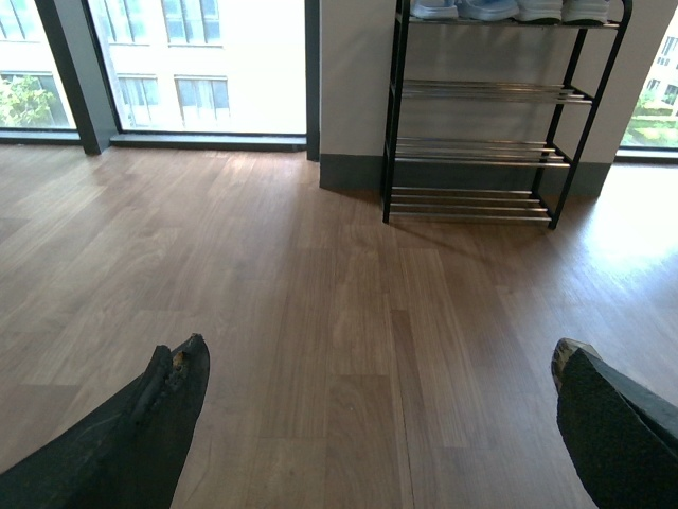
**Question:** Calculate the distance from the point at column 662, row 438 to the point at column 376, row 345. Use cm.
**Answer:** approximately 71.6 centimetres

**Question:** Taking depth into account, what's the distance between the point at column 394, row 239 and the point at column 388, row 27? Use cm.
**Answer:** approximately 56.2 centimetres

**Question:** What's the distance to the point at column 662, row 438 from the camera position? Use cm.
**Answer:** approximately 6.9 centimetres

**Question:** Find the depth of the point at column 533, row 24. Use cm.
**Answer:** approximately 90.8 centimetres

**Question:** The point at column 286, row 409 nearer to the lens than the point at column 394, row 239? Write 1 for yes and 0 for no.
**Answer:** 1

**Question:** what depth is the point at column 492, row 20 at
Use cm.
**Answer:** approximately 90.5 centimetres

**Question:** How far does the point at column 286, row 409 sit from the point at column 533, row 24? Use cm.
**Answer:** approximately 93.3 centimetres

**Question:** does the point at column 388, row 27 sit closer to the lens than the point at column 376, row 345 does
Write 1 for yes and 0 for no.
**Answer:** 0

